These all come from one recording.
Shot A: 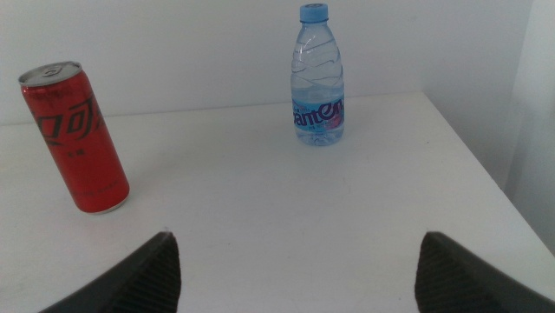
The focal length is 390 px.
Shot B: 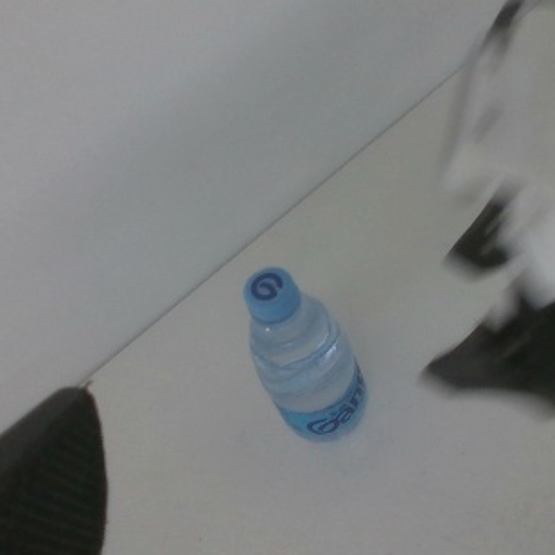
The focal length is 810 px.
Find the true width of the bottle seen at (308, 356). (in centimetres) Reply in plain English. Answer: Around 6.2 centimetres, I'd say.
